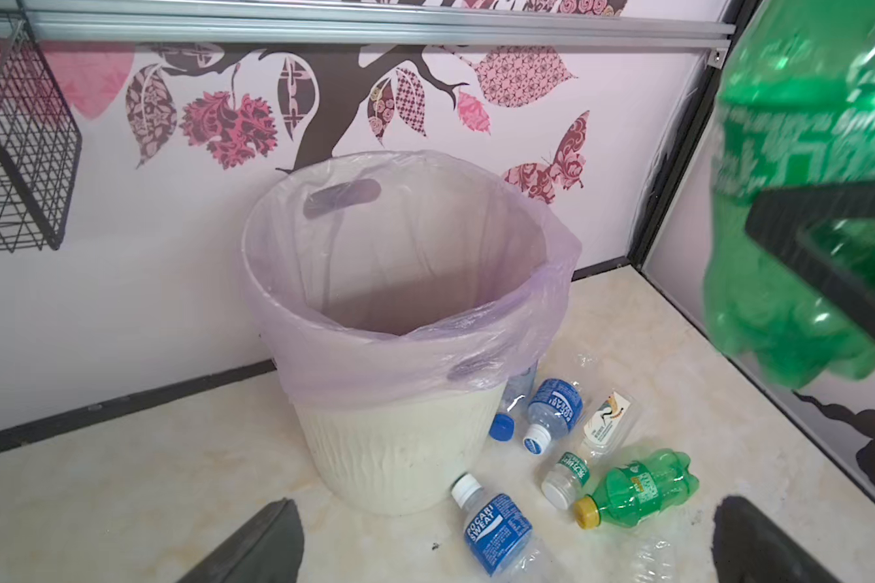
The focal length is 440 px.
(1) Estimate the distance between the fingertips and the bin seen at (405, 446). Reply in plain English.
Solution: 12.7in, roughly.
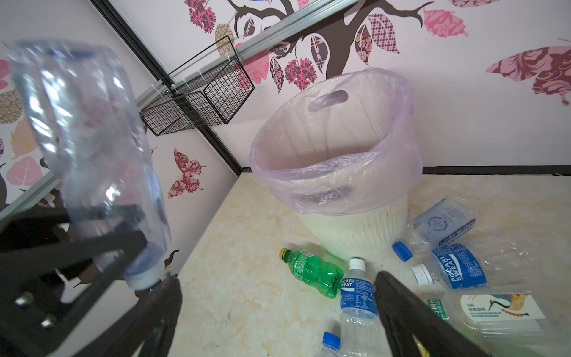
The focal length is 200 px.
(2) Estimate the distance between the fingertips and the bin seen at (398, 132). Reply in plain English.
Solution: 8.5in, roughly.
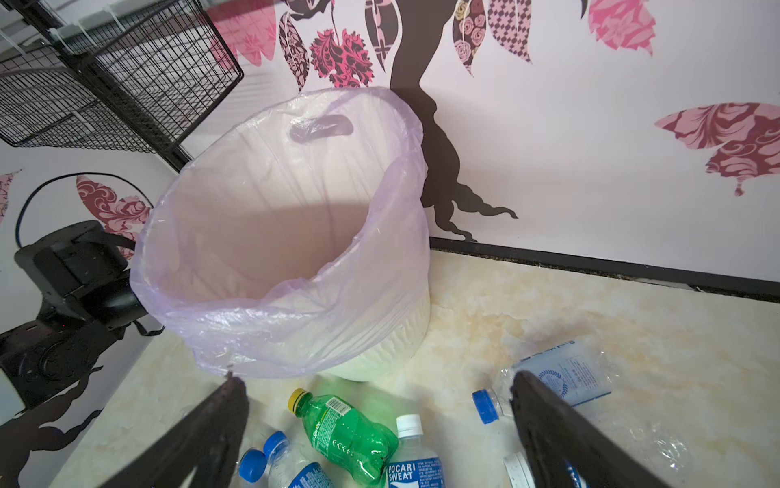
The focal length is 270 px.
(3) Estimate the distance between the fingertips and the green bottle seen at (350, 435). Reply in plain English.
Solution: 11.8in, roughly.
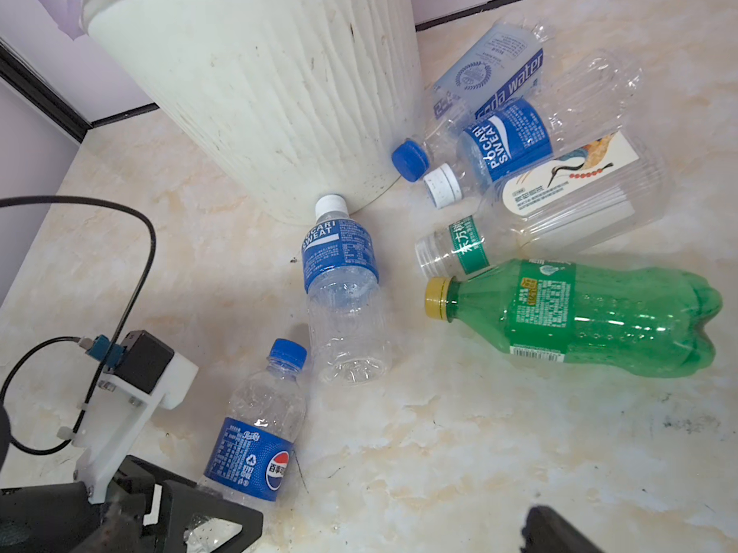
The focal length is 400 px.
(4) Estimate the distance between the fingertips and the large green plastic bottle seen at (597, 318). Reply in plain English.
Solution: 8.3in, roughly.
